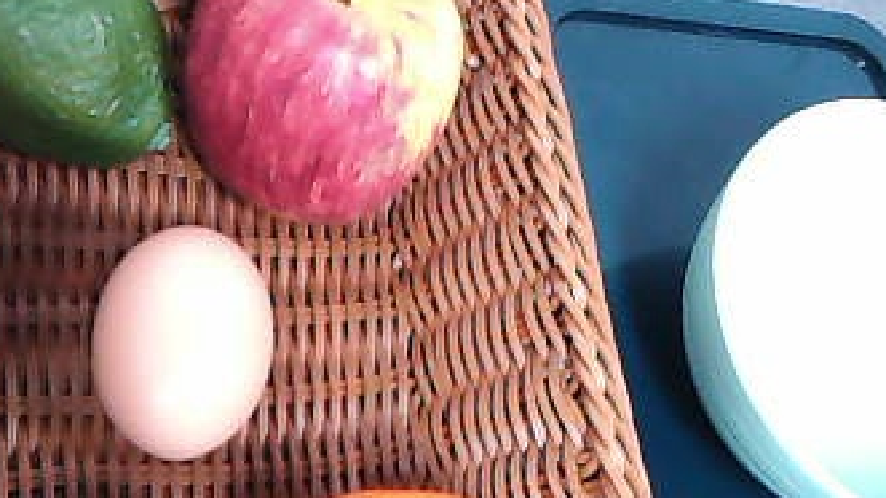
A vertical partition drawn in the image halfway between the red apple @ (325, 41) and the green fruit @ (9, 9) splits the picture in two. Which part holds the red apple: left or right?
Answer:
right
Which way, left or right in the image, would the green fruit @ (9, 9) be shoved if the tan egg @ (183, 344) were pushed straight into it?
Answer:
left
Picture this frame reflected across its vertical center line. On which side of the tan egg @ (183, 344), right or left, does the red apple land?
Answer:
left
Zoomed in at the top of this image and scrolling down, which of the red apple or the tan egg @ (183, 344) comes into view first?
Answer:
the red apple
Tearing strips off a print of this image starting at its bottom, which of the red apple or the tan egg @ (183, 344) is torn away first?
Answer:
the tan egg
